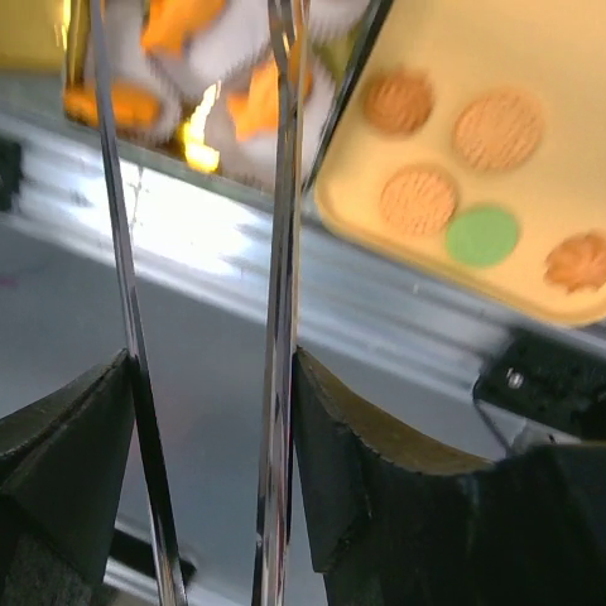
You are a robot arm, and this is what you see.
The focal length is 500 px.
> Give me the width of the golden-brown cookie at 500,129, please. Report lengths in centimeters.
4.8 centimeters or so.
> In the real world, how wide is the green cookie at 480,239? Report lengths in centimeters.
Approximately 4.5 centimeters.
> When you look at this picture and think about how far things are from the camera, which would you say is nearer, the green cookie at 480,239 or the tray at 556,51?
The nearer one is the tray.
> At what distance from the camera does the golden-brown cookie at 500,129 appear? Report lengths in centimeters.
Approximately 29.8 centimeters.
